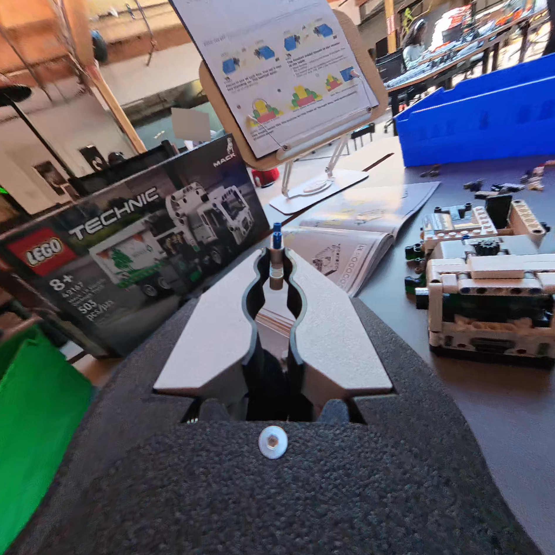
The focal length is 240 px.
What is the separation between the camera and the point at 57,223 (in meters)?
0.263

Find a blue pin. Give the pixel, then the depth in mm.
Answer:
(276, 235), 130 mm

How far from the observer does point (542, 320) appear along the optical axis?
15.4 cm

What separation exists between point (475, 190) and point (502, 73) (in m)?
0.336

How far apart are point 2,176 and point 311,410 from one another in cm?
782.6

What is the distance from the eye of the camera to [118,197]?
0.302 m

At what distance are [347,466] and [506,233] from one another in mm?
257

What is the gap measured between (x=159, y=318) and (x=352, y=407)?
360 millimetres

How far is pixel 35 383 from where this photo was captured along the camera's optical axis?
222 mm

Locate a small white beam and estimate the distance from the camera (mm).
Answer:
(276,271), 131 mm

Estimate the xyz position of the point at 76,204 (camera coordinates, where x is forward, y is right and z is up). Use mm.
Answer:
(273, -233, 84)

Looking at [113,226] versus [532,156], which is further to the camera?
[532,156]

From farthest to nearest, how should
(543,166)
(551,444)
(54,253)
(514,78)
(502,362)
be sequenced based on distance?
(514,78) → (543,166) → (54,253) → (502,362) → (551,444)

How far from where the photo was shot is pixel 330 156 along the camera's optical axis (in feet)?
12.518

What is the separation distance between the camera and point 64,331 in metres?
0.310

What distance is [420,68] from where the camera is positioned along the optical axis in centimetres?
282.2

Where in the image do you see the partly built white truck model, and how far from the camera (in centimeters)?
(483, 285), 14.9 centimeters

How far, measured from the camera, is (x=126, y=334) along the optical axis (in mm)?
328

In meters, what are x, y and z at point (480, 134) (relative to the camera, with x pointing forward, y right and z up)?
(0.398, 0.339, 0.240)

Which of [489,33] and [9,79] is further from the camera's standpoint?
[9,79]
